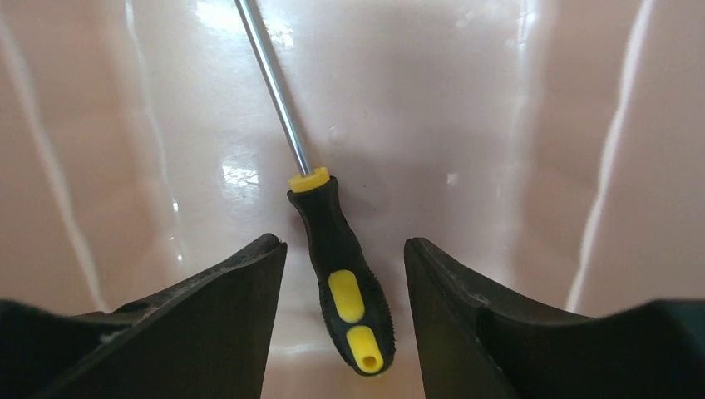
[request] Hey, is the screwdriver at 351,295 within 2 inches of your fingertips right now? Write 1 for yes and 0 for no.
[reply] 1
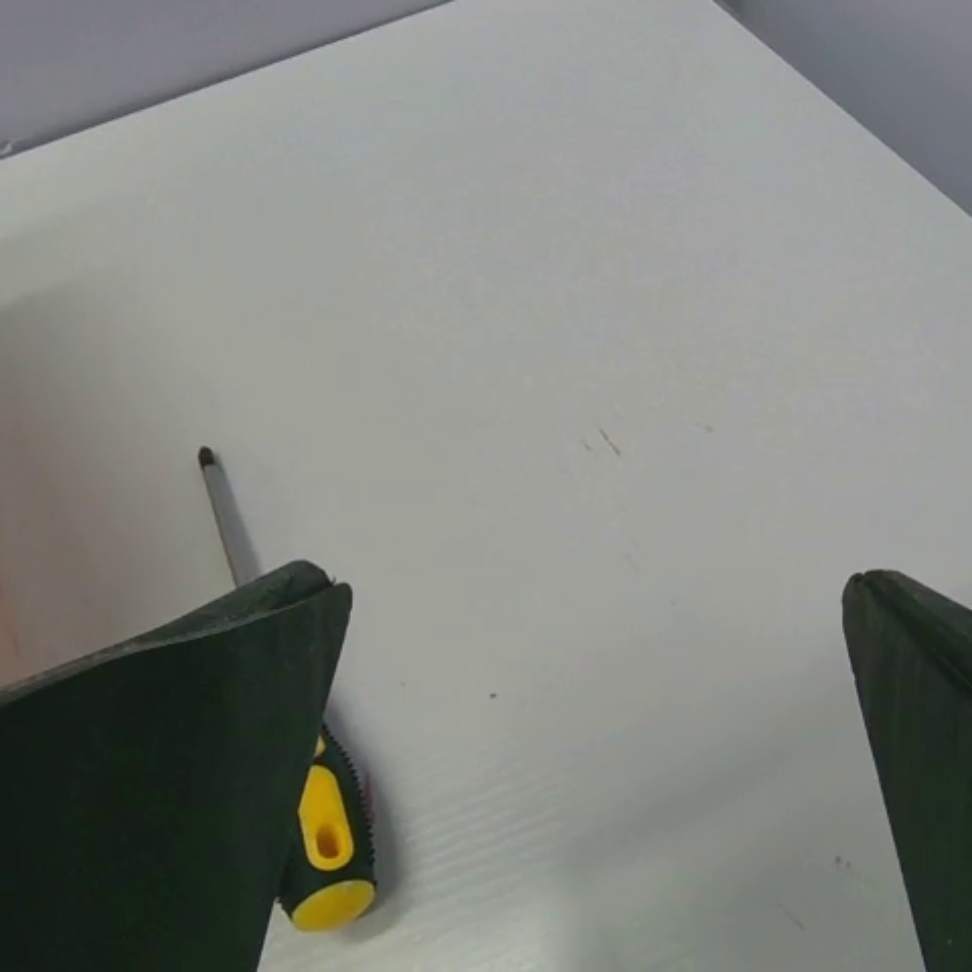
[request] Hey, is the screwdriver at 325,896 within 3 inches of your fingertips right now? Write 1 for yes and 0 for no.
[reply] 0
